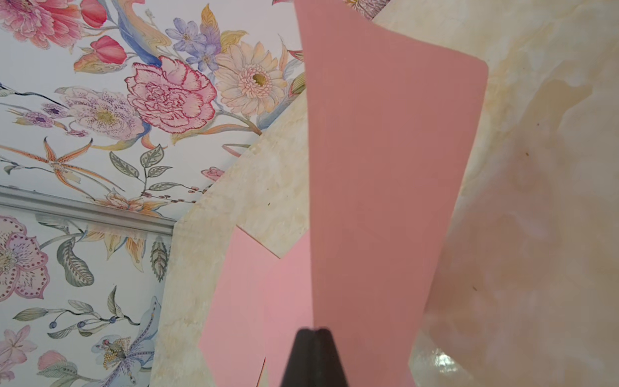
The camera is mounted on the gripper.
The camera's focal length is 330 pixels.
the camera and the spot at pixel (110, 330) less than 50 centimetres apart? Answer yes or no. no
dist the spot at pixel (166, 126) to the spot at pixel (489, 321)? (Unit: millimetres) 520
